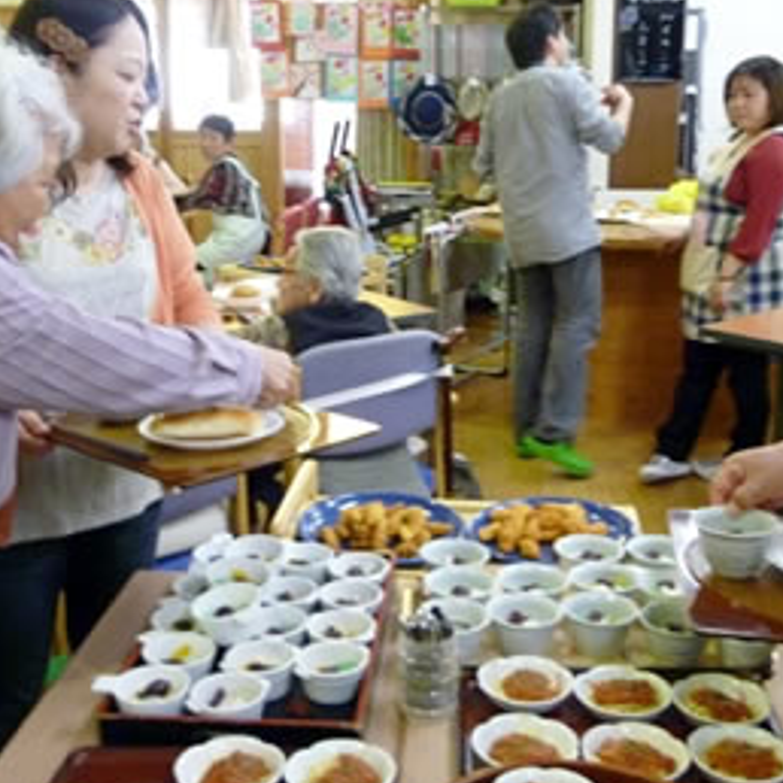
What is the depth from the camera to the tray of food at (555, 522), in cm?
195.5
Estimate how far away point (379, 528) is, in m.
1.99
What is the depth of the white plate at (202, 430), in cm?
154.3
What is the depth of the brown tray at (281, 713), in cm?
132.6
